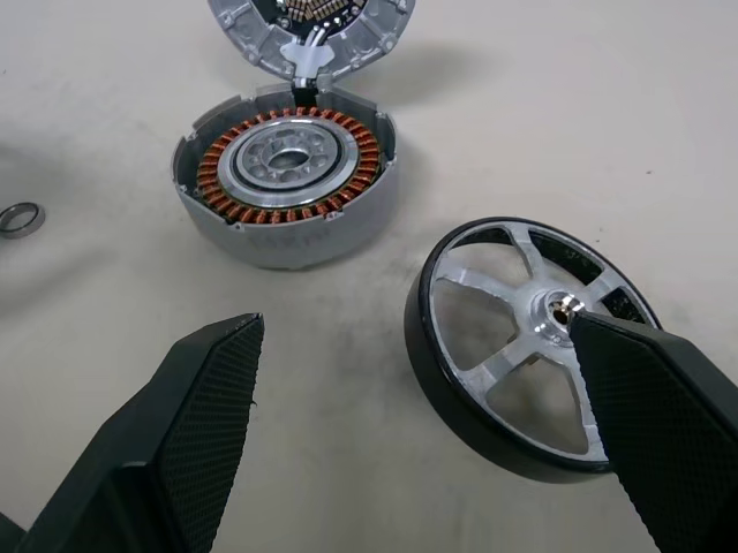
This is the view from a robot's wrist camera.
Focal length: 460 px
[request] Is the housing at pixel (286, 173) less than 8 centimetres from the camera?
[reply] No
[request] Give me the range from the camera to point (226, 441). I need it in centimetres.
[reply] Around 8.0 centimetres
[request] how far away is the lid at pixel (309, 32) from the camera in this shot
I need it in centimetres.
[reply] Around 20.5 centimetres
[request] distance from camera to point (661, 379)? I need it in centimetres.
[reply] Around 7.1 centimetres
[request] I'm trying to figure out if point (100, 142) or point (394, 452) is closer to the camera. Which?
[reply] Point (394, 452)
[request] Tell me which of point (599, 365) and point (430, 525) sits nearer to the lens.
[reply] Point (599, 365)
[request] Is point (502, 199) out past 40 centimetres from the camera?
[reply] No
